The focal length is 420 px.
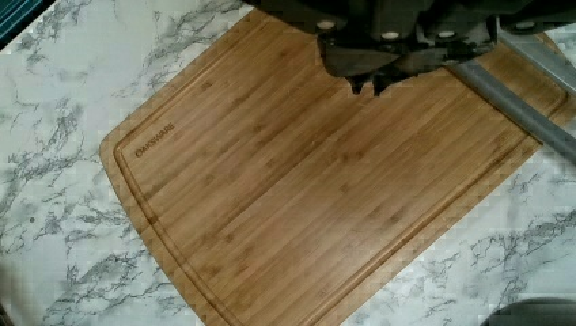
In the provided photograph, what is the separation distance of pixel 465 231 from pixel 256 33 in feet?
0.93

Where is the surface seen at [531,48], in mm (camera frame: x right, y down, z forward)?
(191, -89, 338)

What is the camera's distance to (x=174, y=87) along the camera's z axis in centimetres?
44.4

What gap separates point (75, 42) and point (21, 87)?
80mm

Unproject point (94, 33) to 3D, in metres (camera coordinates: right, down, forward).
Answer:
(-0.225, -0.142, 0.475)

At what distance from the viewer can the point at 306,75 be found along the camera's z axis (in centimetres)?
42.1

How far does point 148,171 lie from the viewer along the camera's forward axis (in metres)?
0.43

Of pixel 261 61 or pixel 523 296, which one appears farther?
pixel 261 61

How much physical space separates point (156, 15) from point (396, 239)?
348mm

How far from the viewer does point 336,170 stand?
398 millimetres

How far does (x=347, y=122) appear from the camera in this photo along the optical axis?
405mm

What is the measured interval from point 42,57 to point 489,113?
481 mm

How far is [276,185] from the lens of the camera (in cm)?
40.5

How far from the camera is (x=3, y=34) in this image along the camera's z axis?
495 millimetres

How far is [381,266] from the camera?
0.38m

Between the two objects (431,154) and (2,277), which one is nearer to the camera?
(431,154)

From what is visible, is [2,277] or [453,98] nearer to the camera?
[453,98]

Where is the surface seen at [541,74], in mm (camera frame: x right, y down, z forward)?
(226, -78, 385)

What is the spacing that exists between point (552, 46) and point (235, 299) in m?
0.39

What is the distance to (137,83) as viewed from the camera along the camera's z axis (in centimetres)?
45.3

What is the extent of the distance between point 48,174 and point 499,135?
1.491 ft
